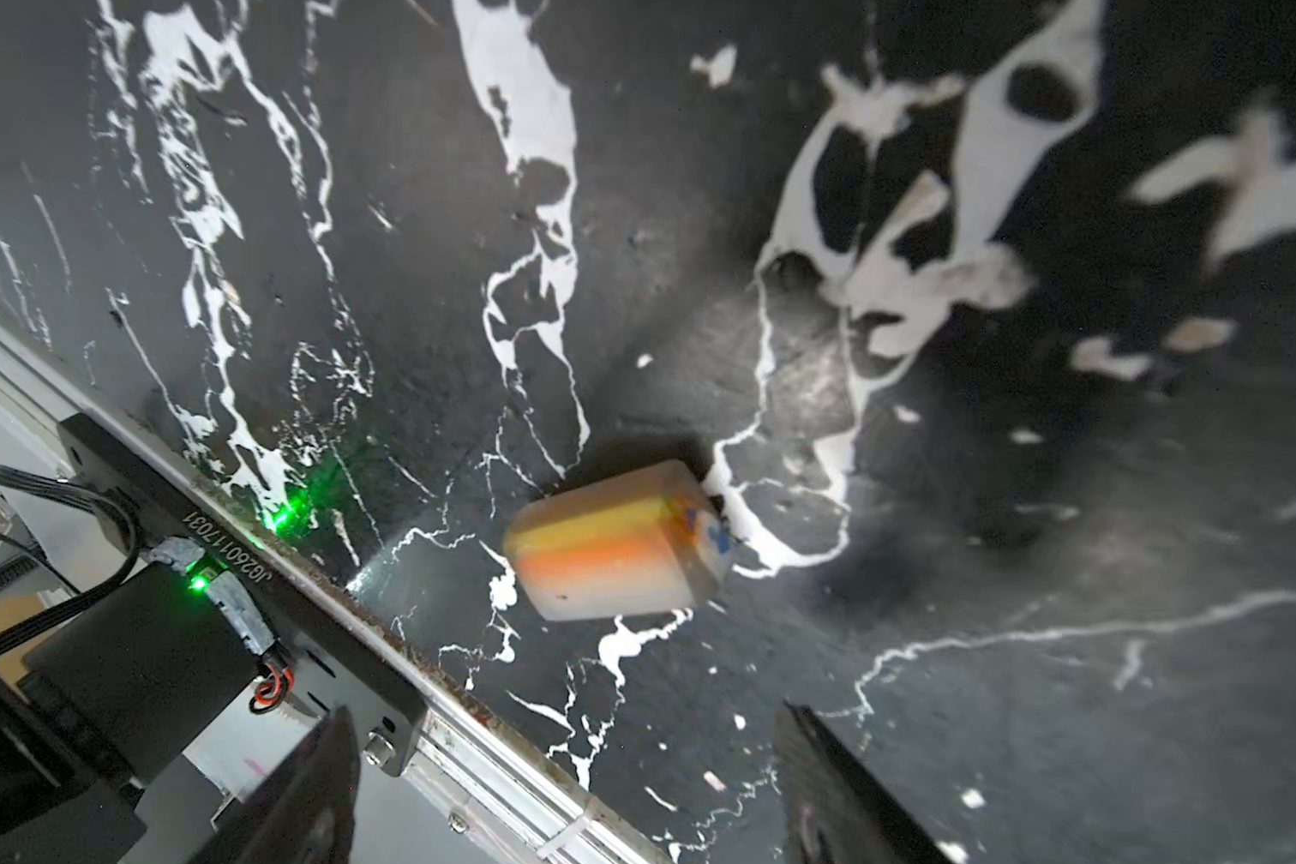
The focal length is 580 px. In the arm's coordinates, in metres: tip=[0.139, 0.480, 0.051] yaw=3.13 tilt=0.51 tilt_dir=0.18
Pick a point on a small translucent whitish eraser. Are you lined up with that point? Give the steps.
Small translucent whitish eraser: at (621, 546)
Going straight down, the gripper lands at: (658, 583)
Gap right in the image ~ -0.002 m
Gap up in the image ~ 0.021 m
Image right, in the arm's axes = (cos(yaw), sin(yaw)) = (cos(3.13), sin(3.13)) = (-1.000, 0.012)
Image up, in the arm's axes = (-sin(yaw), cos(yaw)) = (-0.012, -1.000)
Move = gap right * image right + gap up * image up = -0.002 * (-1.000, 0.012) + 0.021 * (-0.012, -1.000) = (0.002, -0.021) m
New position = tip + move = (0.139, 0.480) + (0.002, -0.021) = (0.141, 0.459) m
Distance to move = sqrt(0.002**2 + (-0.021)**2) = 0.021 m
Lined up (within 0.02 m)? 0.021 >= 0.02, so no
